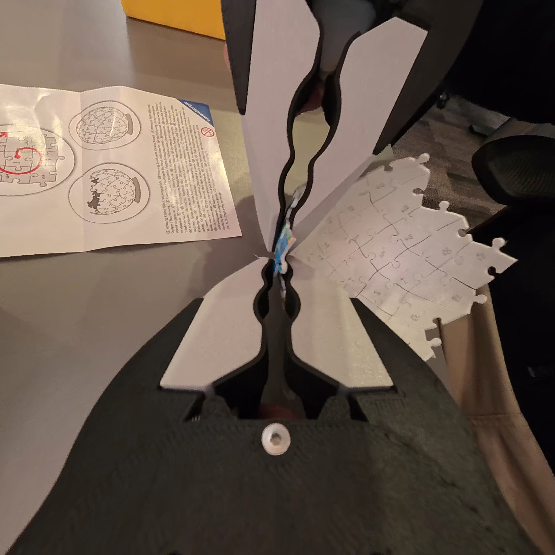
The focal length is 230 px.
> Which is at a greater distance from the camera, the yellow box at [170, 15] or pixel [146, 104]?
the yellow box at [170, 15]
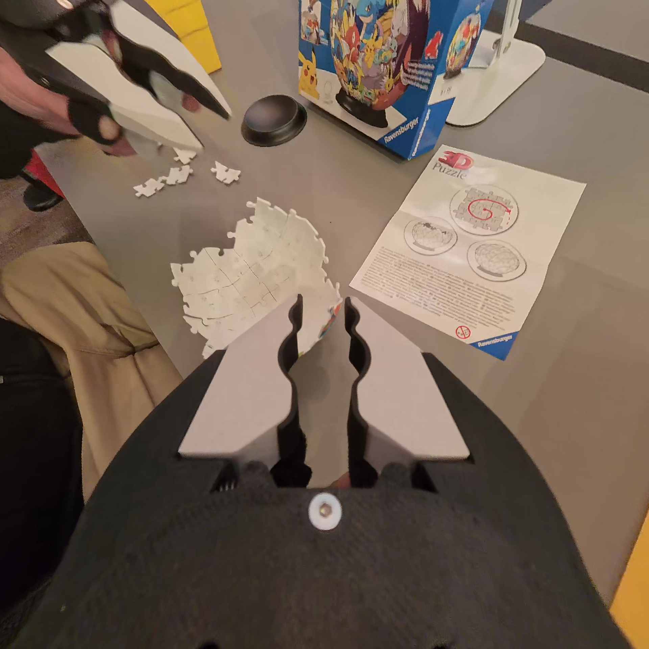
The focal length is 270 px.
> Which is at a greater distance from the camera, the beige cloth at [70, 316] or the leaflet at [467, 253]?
the beige cloth
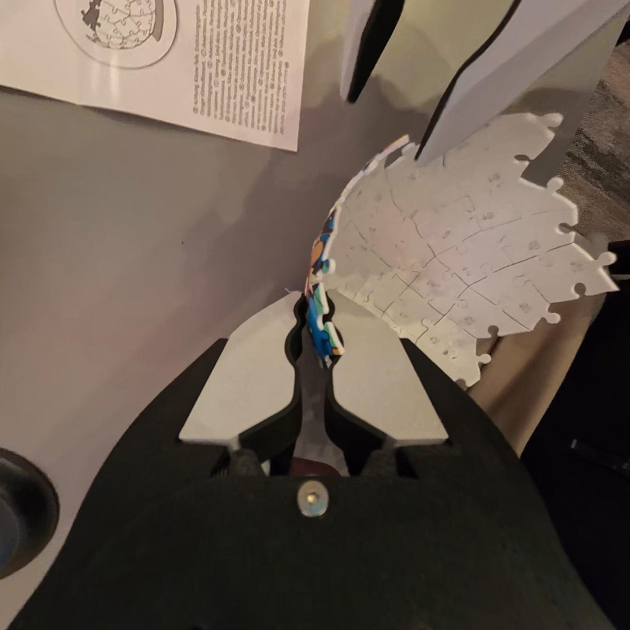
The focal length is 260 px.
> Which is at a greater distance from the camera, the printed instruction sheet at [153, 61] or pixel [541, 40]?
the printed instruction sheet at [153, 61]
